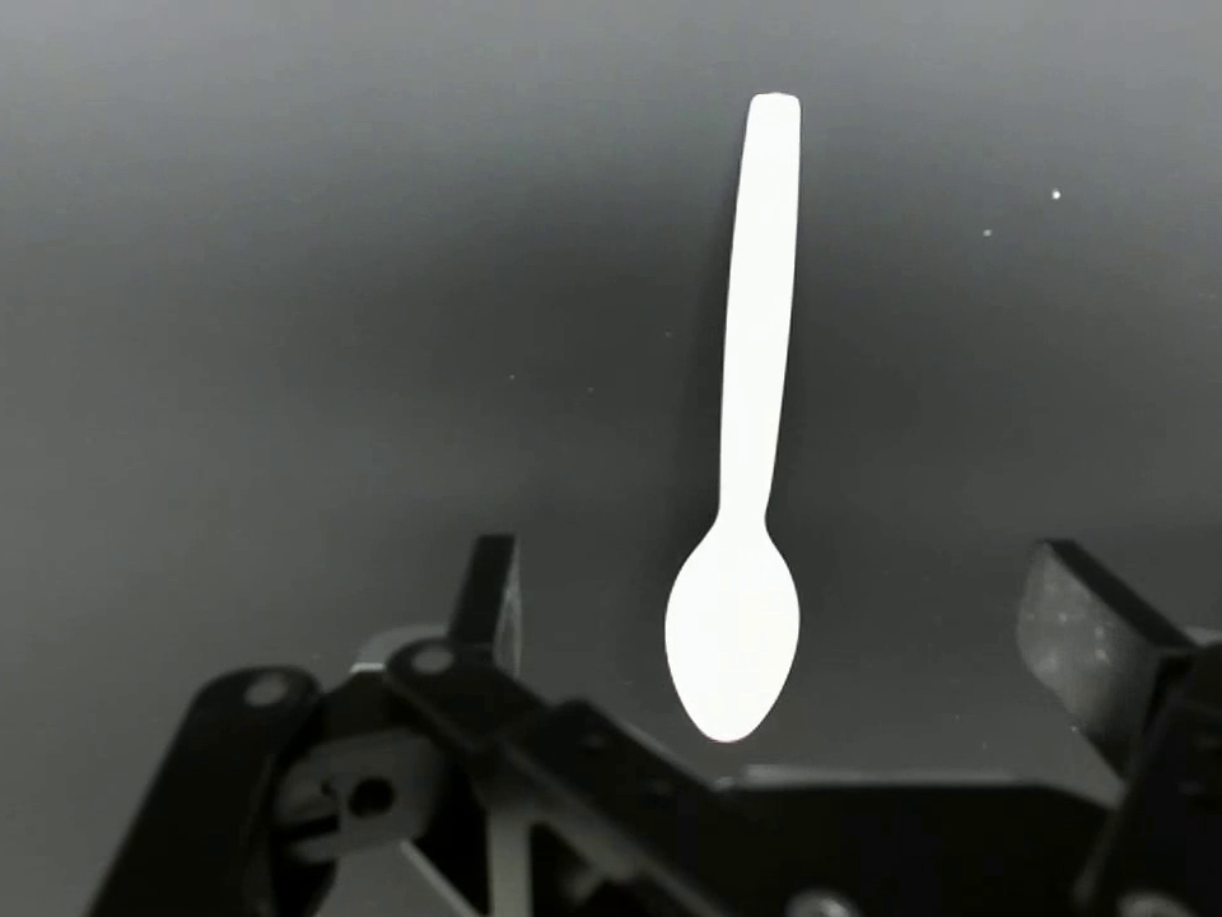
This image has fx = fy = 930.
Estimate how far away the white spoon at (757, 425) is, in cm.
22.2
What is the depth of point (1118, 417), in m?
0.217
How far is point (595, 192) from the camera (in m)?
0.202
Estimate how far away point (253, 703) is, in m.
0.104
